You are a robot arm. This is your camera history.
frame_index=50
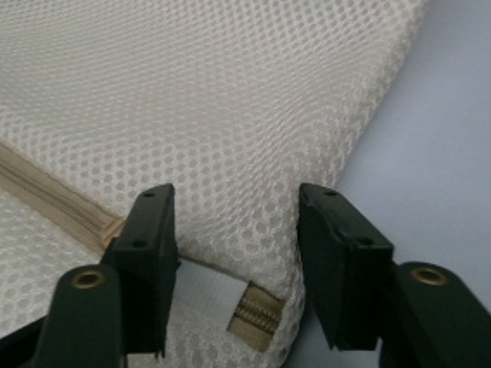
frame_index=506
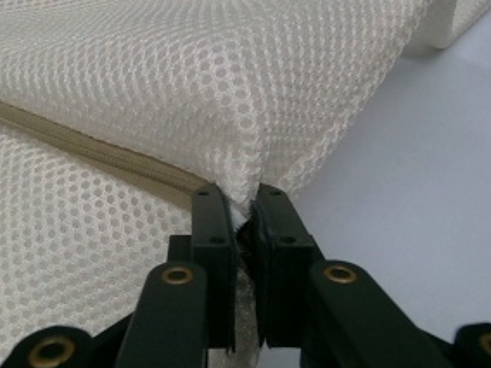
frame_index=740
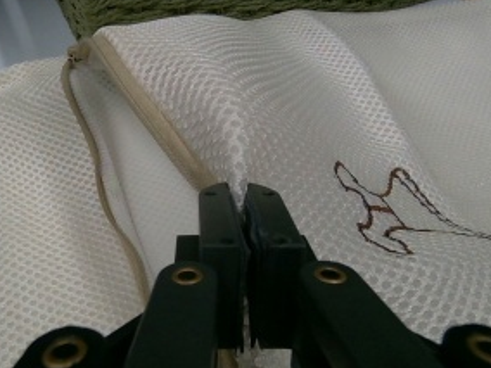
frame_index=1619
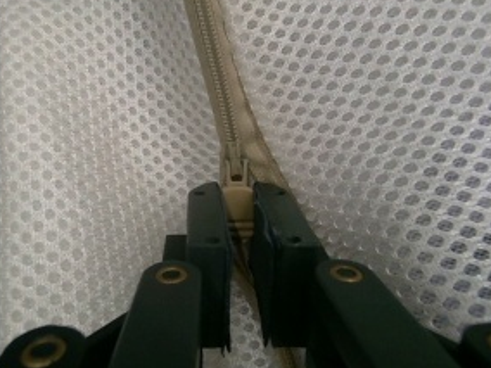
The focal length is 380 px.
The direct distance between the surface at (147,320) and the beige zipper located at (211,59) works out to 7.4 cm.
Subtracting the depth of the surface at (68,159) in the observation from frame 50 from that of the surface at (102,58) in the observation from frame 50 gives 3.5 cm.
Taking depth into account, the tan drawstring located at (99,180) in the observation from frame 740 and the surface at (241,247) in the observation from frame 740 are 14.8 cm apart.
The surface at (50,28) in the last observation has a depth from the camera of 10.4 cm.
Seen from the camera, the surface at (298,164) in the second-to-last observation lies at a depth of 17.0 cm.
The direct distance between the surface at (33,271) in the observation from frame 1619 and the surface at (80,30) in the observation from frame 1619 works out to 7.1 cm.
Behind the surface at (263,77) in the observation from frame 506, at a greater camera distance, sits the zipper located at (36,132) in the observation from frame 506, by 4.4 cm.
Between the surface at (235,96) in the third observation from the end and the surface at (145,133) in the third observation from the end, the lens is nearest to the surface at (235,96) in the third observation from the end.
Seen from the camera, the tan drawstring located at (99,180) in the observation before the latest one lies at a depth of 20.0 cm.
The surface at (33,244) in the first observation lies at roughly 13.9 cm from the camera.
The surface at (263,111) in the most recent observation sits 10.4 cm from the camera.
